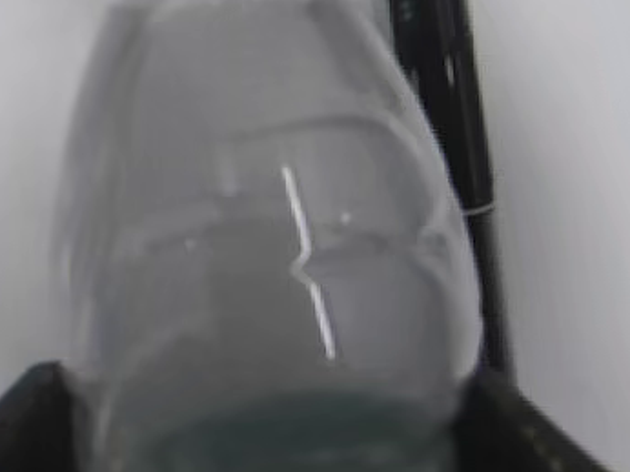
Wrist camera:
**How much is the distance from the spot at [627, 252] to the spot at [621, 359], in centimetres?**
Straight line: 2.4cm.

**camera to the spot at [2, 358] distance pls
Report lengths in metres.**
The spot at [2, 358] sits about 0.169m away.

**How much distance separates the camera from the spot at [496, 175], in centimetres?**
That's 18.0cm.

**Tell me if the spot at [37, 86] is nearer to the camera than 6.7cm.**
no

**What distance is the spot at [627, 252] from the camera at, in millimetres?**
Roughly 192mm from the viewpoint.

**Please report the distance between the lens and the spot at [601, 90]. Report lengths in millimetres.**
Depth: 180mm.

